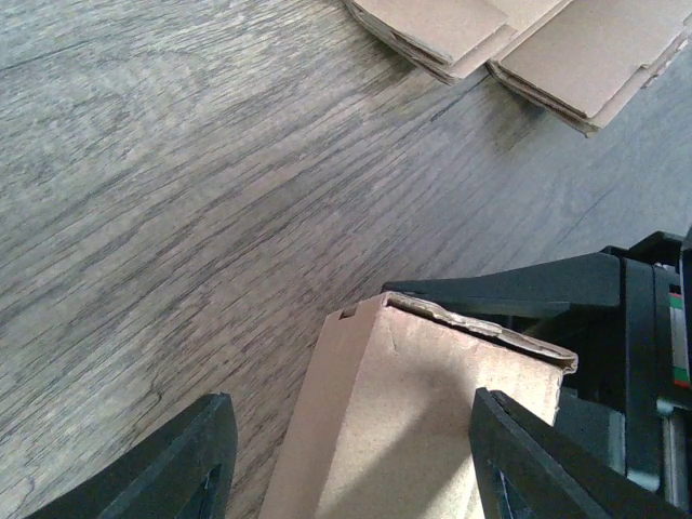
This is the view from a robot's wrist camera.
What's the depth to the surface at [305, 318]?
Approximately 18.2 cm
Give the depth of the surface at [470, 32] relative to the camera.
Approximately 19.4 cm
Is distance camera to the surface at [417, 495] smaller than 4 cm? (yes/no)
No
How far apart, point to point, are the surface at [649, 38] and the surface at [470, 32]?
Approximately 13.2 cm
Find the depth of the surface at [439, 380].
Approximately 10.1 cm
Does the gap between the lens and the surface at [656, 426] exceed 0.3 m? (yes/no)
No
